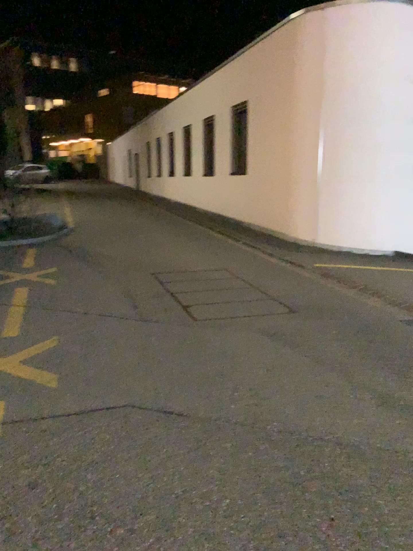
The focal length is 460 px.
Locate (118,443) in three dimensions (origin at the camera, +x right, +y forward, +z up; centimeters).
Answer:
(-49, 255, -97)

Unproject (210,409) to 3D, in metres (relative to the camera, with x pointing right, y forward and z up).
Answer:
(0.03, 2.94, -0.90)

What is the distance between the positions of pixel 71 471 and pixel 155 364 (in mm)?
1337

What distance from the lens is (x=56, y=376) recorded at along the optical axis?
3.30 metres

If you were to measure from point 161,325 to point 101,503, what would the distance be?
244cm

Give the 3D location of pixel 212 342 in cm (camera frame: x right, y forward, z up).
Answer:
(7, 407, -65)

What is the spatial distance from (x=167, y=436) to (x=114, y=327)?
1885 mm

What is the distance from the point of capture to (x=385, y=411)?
2.97 m

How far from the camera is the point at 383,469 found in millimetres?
2398

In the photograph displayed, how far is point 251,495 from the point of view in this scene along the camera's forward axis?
7.15 ft

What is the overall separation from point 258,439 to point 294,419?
13.2 inches

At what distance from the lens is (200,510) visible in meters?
2.07

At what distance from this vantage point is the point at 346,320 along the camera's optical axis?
4.82 metres

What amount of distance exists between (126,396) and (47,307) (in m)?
2.14

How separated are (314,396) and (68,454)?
1.64 meters

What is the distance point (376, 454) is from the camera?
8.28 feet

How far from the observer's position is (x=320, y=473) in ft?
7.70

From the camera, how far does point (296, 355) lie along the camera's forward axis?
3.85 metres
